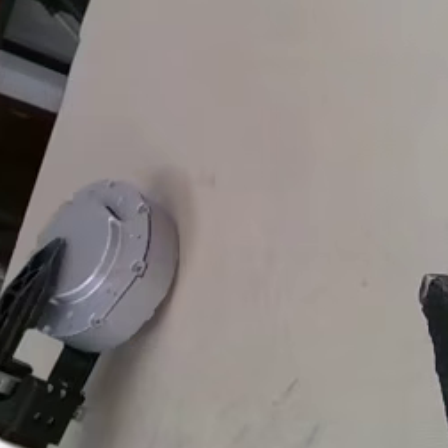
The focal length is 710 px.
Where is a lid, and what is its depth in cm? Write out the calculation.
Pixel: (98, 248)
Endpoints: (107, 351), (110, 180)
Apparent span = √((110 − 107)² + (351 − 180)²) = 171 px
Actual span ≈ 8.9 cm
Depth = focal length × actual span / apparent span = 710 × 8.9 / 171 = 37.0 cm
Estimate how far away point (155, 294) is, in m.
0.342
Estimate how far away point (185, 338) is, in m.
0.313
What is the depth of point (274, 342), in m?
0.257
